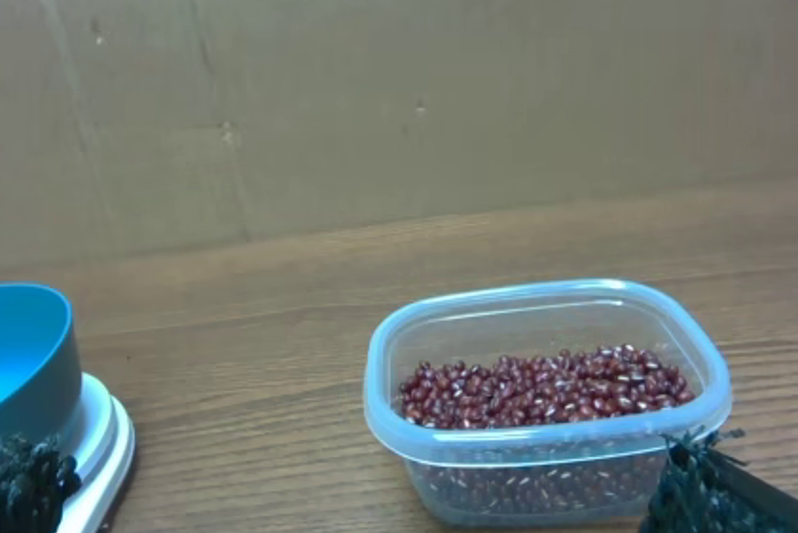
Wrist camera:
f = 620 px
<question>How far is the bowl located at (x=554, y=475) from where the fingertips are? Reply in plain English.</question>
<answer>Around 0.193 metres to the bowl located at (x=554, y=475).</answer>
